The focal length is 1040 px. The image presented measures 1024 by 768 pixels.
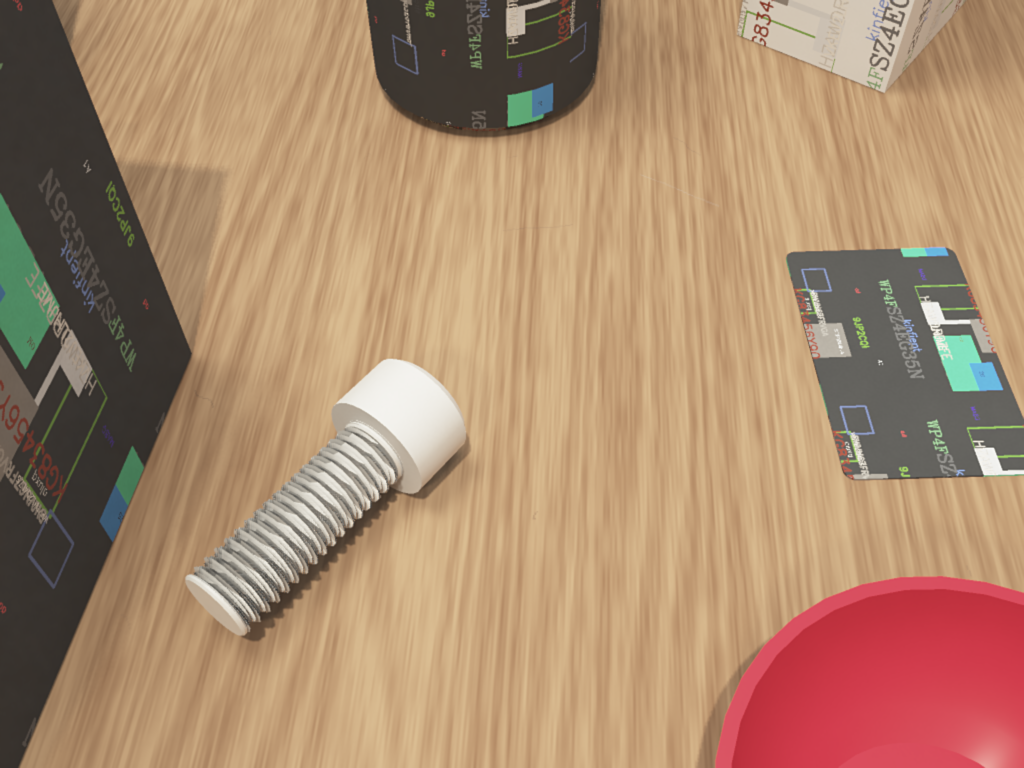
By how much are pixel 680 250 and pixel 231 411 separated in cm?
14.8

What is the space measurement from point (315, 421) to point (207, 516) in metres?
0.04

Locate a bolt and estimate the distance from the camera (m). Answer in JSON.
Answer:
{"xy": [333, 489], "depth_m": 0.253}

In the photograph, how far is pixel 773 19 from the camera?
39.0cm

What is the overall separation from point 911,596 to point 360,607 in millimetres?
128

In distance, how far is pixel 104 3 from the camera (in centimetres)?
42.4

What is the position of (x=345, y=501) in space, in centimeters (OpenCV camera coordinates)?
(-4.1, 2.9, 25.4)

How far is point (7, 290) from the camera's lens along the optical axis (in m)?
0.21

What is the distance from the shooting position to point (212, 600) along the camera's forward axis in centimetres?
23.5

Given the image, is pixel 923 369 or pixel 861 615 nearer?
pixel 861 615

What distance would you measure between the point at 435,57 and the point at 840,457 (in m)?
0.18

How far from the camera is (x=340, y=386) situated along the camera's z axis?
30.0 centimetres

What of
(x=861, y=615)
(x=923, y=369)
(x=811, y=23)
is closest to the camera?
(x=861, y=615)

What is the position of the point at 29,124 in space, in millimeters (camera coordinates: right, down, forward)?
(-99, -53, 213)

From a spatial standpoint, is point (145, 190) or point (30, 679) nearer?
point (30, 679)

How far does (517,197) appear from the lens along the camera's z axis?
349 mm

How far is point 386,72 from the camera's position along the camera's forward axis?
0.37 meters

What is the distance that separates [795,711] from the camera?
0.22 m
